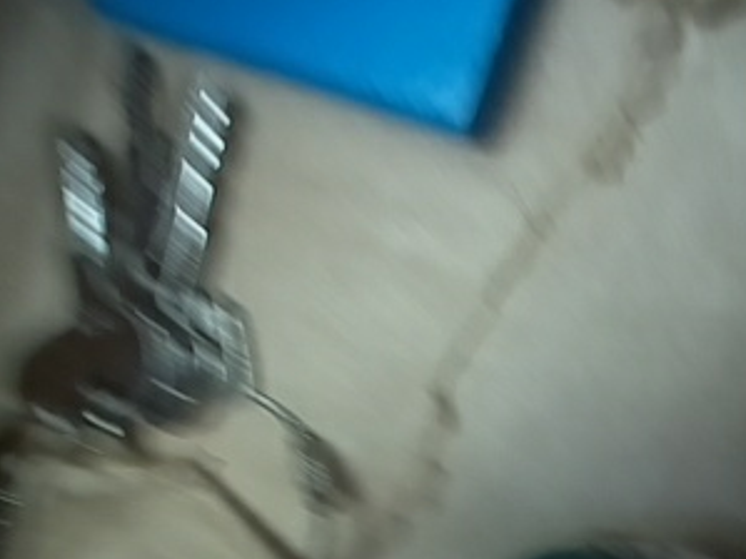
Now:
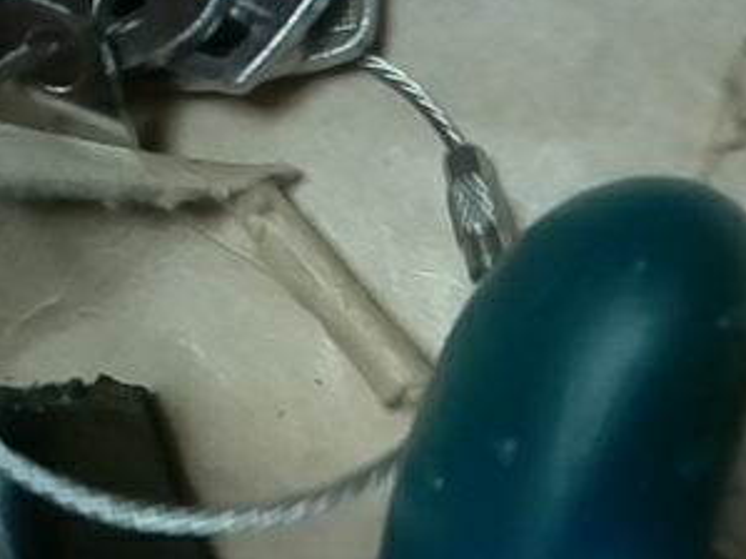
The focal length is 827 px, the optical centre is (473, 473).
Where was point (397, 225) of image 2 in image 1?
[277, 488]
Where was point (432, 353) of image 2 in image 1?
[305, 556]
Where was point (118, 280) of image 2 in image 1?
[130, 523]
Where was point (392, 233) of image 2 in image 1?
[275, 492]
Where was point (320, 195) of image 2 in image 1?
[233, 472]
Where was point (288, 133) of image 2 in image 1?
[210, 438]
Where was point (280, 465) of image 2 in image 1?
out of view
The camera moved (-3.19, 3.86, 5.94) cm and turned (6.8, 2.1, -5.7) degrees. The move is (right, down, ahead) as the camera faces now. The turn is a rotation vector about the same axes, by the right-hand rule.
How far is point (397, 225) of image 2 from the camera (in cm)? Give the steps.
Same point in image 1: (277, 488)
Lens distortion: small
Corrected for the turn = (277, 488) rotated by (-6.8, -2.1, 5.7) degrees = (238, 566)
Disparity in y = 566 − 225 = 341 px
Pixels from centre = 566 − 473 = 93 px
Depth = (focal length × move down − pixels from centre × move ahead) ÷ disparity = (827 × 3.86 − 93 × 5.94) ÷ 341 = (3192.22 − 552.42) ÷ 341 = 2639.8 ÷ 341 = 7.7 cm
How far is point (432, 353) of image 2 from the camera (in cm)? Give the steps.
Same point in image 1: (305, 556)
Lens distortion: small
Corrected for the turn = (305, 556) rotated by (-6.8, -2.1, 5.7) degrees = (257, 639)
Disparity in y = 639 − 353 = 286 px
Pixels from centre = 639 − 473 = 166 px
Depth = (focal length × move down − pixels from centre × move ahead) ÷ disparity = (827 × 3.86 − 166 × 5.94) ÷ 286 = (3192.22 − 986.04) ÷ 286 = 2206.18 ÷ 286 = 7.7 cm
